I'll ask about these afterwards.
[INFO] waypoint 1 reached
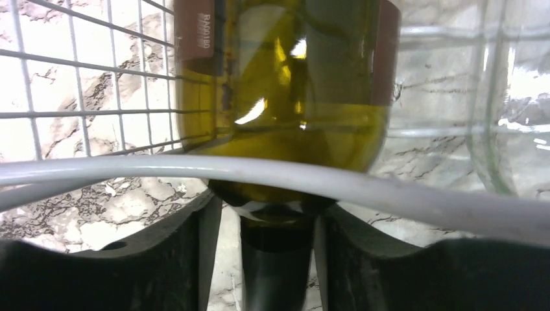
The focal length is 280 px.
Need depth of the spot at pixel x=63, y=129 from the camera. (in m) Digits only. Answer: 0.189
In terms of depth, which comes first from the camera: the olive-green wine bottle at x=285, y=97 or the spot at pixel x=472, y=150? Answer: olive-green wine bottle at x=285, y=97
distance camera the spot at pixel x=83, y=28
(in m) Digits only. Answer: 0.172
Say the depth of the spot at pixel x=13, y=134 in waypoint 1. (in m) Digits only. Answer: 0.201
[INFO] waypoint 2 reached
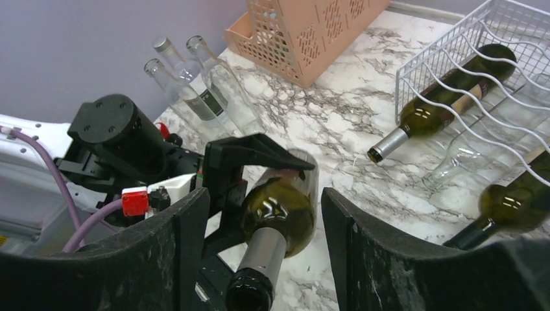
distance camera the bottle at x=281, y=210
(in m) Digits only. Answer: 0.243
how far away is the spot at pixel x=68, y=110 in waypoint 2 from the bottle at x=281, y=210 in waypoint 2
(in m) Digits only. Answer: 0.671
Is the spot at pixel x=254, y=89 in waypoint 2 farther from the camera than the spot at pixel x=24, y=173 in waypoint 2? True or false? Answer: true
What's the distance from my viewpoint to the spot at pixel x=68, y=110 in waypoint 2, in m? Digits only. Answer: 0.663
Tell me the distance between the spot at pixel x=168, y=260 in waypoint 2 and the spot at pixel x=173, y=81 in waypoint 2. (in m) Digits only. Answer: 0.460
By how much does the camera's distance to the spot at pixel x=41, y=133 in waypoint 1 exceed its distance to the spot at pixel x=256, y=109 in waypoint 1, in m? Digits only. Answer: 0.110
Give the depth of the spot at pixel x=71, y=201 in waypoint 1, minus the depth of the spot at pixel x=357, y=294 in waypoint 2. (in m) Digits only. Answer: 0.112
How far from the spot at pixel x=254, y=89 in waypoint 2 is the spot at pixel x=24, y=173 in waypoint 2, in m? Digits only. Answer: 0.485
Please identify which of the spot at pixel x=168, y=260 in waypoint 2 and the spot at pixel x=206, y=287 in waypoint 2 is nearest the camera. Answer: spot at pixel x=168, y=260 in waypoint 2
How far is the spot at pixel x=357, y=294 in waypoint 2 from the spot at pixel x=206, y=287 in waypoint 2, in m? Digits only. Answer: 0.498
